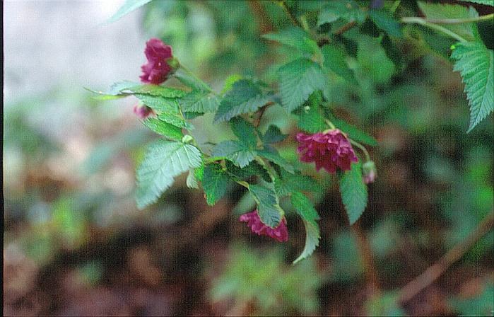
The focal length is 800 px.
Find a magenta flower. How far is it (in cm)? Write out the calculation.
Pixel: (326, 150)
Edge pixels: (295, 138), (357, 158)
Span in pixels = √((357 - 295)² + (158 - 138)²) = 65 px
Actual span ≈ 4.0 cm
Distance = focal length · actual span / span in pixels = 800 · 4.0 / 65 = 49.2 cm
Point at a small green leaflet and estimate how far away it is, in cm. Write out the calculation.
Pixel: (308, 223)
Edge pixels: (301, 192), (311, 253)
Span in pixels = √((311 - 301)² + (253 - 192)²) = 62 px
Actual span ≈ 3.6 cm
Distance = focal length · actual span / span in pixels = 800 · 3.6 / 62 = 46.5 cm
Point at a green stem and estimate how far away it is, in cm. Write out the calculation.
Pixel: (432, 26)
Edge pixels: (402, 18), (466, 39)
Span in pixels = √((466 - 402)² + (39 - 18)²) = 67 px
Actual span ≈ 4.5 cm
Distance = focal length · actual span / span in pixels = 800 · 4.5 / 67 = 53.7 cm
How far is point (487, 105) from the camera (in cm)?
44.6
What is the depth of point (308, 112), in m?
0.50
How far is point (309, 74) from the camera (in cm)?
49.2
